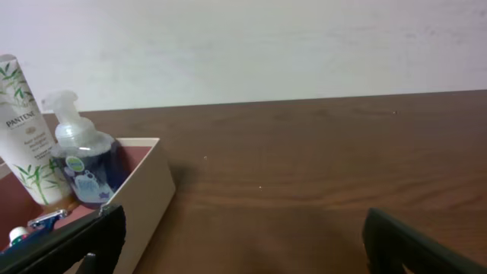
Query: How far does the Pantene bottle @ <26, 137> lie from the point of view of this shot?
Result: 28.6 centimeters.
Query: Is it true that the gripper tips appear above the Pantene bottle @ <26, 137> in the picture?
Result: No.
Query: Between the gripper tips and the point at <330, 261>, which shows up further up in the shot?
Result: The gripper tips.
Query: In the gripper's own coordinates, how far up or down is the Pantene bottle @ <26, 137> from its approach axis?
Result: Down: 4.9 centimeters.
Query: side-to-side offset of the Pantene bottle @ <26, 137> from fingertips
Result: Left: 25.2 centimeters.
